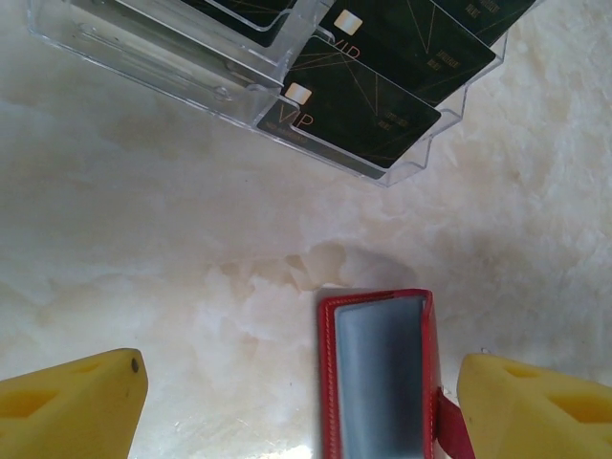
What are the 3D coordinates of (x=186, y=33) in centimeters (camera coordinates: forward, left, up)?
(18.0, 5.4, 9.6)

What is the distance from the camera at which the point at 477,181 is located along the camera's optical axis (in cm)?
29.4

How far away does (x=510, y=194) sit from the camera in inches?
12.43

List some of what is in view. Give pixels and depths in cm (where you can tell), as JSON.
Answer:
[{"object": "clear tray", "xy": [191, 67]}, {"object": "worktop", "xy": [143, 239], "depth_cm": 16.5}]

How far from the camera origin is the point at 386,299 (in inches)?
8.57

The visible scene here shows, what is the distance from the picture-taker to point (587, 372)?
35.3 cm

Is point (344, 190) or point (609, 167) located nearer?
point (344, 190)

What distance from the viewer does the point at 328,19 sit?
170 mm

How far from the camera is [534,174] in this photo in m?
0.338

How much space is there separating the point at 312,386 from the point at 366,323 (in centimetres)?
4.5

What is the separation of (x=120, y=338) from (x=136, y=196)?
0.200 feet

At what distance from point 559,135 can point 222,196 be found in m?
0.361

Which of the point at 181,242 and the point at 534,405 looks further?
the point at 181,242

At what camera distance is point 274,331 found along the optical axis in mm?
193

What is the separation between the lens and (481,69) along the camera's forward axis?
0.631 feet

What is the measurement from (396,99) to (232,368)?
0.510ft

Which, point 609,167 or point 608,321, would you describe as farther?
point 609,167

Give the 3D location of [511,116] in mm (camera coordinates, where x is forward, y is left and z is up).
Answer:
(329, -187, 103)
